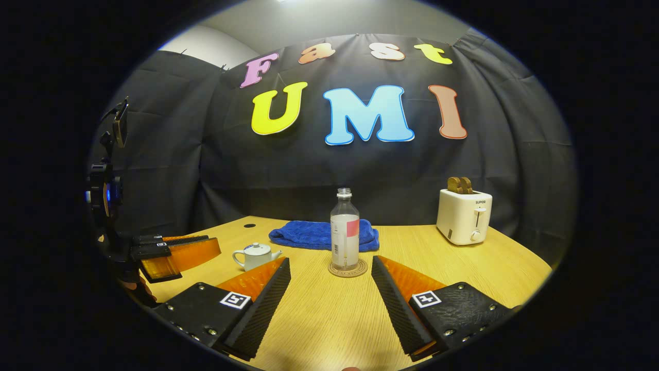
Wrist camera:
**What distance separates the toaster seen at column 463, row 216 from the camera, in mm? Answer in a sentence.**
The range from the camera to the toaster seen at column 463, row 216 is 318 mm.

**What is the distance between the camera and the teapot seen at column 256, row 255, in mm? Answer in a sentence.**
The estimated depth of the teapot seen at column 256, row 255 from the camera is 265 mm.

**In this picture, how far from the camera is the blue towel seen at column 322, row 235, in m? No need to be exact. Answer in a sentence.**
In camera coordinates, the blue towel seen at column 322, row 235 has a depth of 0.48 m.

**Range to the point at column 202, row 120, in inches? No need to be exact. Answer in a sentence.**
Along the camera's viewing axis, the point at column 202, row 120 is 28 in out.

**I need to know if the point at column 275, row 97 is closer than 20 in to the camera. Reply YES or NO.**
NO

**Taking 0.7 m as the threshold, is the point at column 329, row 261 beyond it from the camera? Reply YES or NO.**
NO

